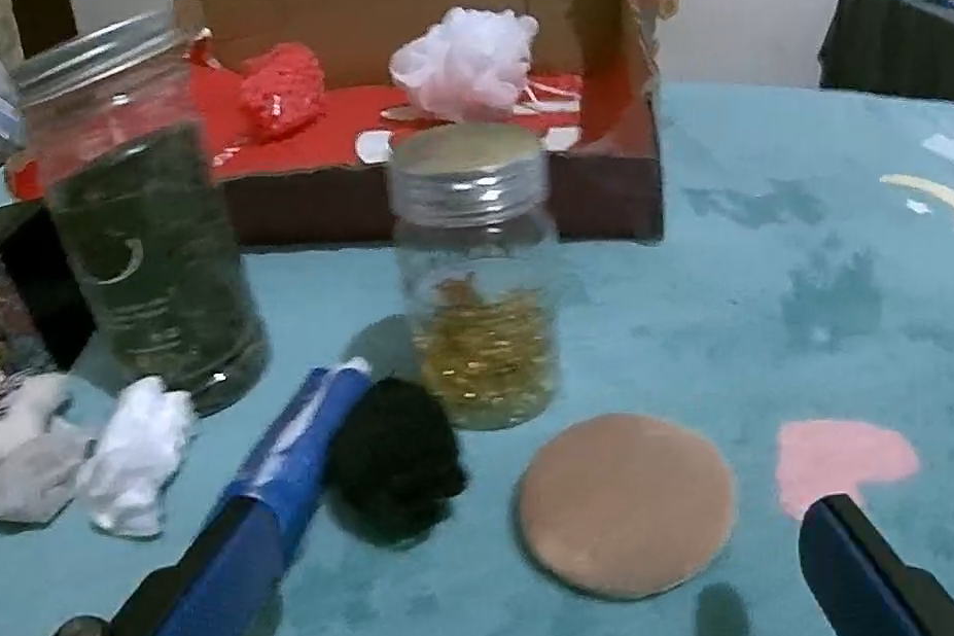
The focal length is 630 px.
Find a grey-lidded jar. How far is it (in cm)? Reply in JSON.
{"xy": [475, 240], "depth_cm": 14.8}
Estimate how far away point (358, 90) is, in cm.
46.9
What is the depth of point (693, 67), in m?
1.205
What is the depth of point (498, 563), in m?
0.143
